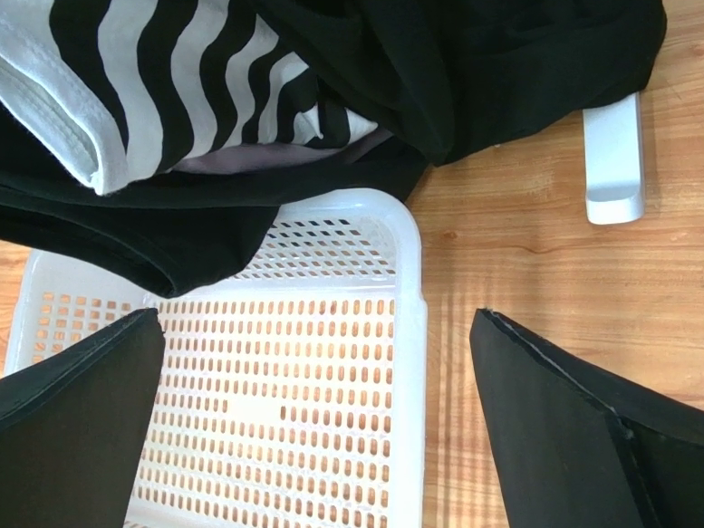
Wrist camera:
depth to the spot at pixel column 630, row 103: 13.7 inches
depth to the spot at pixel column 58, row 21: 6.7 inches
depth to the spot at pixel column 307, row 297: 17.7 inches
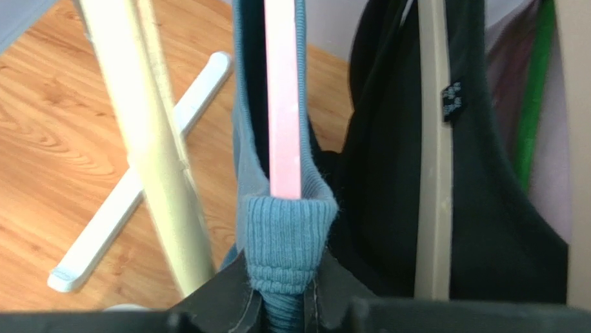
depth to the spot at pixel column 55, row 322: 1.3 inches
depth to the spot at pixel column 218, row 67: 23.5 inches
depth to the spot at pixel column 291, row 302: 3.5 inches
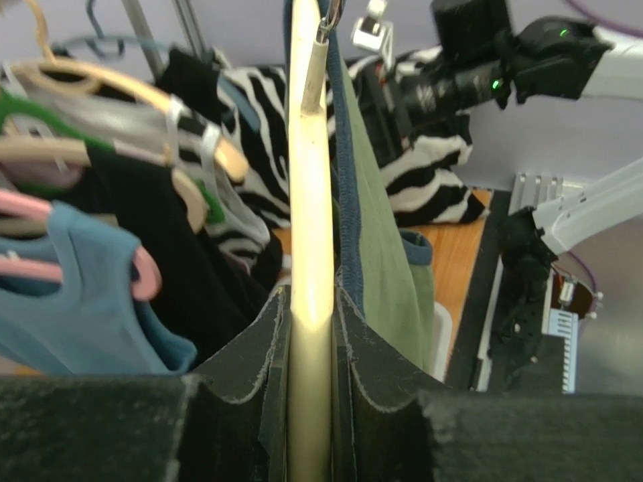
depth to the spot at pixel column 621, row 116: 31.0 inches
depth to the spot at pixel column 379, row 344: 3.7 inches
depth to the spot at pixel column 98, row 144: 14.4 inches
